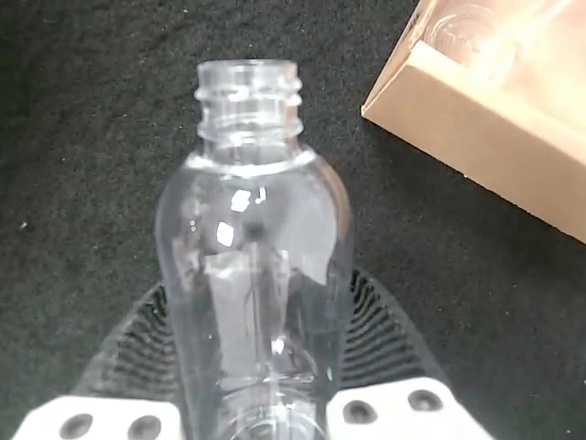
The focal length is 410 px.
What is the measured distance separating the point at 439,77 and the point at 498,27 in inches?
3.11

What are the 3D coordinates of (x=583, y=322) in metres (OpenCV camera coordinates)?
(0.127, 0.046, 0.177)

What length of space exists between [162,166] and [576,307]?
0.183 m

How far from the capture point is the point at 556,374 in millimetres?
176

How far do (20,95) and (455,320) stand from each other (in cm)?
19.7

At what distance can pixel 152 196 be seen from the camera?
0.165 m

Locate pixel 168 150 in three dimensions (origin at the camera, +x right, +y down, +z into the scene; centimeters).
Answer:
(-4.7, -2.6, 16.6)

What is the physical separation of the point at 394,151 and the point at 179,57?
97mm

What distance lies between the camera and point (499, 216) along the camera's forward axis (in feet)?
0.587

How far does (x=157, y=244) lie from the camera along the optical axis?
15.6 cm

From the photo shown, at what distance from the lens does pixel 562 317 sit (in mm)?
177

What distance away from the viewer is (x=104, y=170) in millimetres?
164

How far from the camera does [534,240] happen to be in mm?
179

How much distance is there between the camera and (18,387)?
15.6 centimetres
